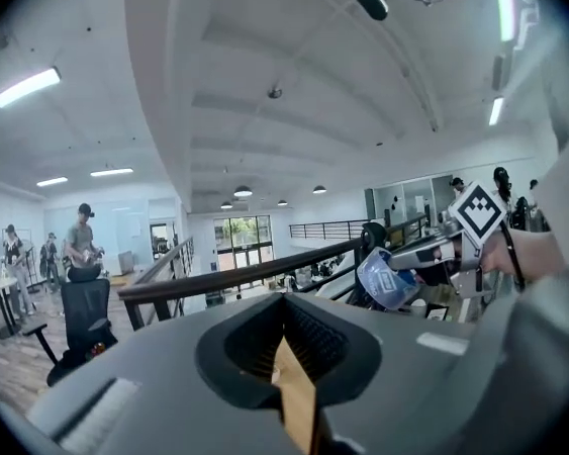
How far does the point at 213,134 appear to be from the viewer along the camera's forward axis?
3.271 m

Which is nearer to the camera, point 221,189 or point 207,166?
point 207,166

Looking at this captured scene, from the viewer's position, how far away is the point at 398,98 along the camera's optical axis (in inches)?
85.59

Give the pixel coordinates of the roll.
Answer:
(387, 278)

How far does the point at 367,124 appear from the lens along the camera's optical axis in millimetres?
3347

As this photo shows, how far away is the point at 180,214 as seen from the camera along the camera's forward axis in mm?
4218

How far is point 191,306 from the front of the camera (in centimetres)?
198.8

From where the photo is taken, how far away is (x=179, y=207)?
419.1 cm

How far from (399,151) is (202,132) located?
6.104 m

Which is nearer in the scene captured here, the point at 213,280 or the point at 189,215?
the point at 213,280

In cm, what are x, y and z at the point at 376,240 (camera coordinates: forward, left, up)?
(86.9, -57.8, -8.3)

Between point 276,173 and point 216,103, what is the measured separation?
416.8 cm

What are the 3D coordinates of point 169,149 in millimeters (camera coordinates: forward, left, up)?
(1432, 1383, 926)

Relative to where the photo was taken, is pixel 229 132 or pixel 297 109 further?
pixel 229 132

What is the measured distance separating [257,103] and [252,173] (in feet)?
11.406

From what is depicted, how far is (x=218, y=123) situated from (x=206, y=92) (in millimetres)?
959

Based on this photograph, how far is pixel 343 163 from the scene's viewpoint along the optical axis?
5882mm

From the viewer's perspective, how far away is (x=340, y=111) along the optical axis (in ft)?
9.470
